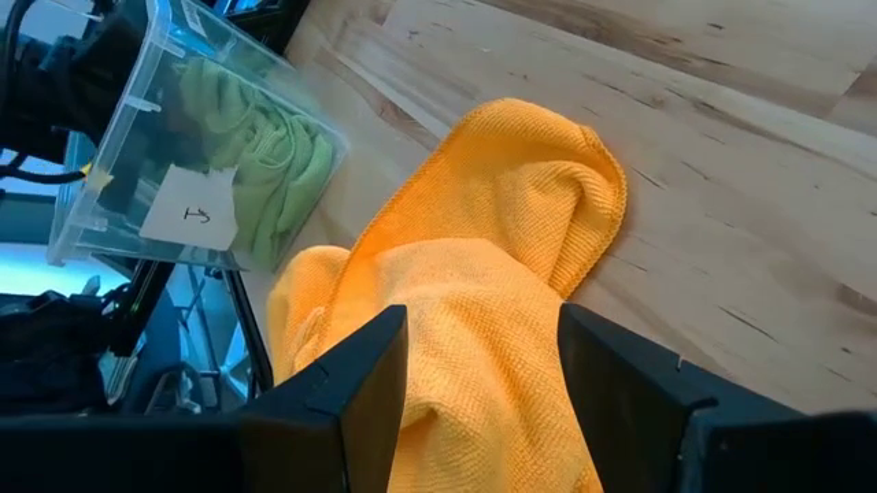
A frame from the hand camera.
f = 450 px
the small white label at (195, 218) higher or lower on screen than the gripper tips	Higher
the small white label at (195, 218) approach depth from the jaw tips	214 millimetres
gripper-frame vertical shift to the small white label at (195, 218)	Down by 38 millimetres
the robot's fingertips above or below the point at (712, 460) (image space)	Above
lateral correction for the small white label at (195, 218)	Left by 195 millimetres
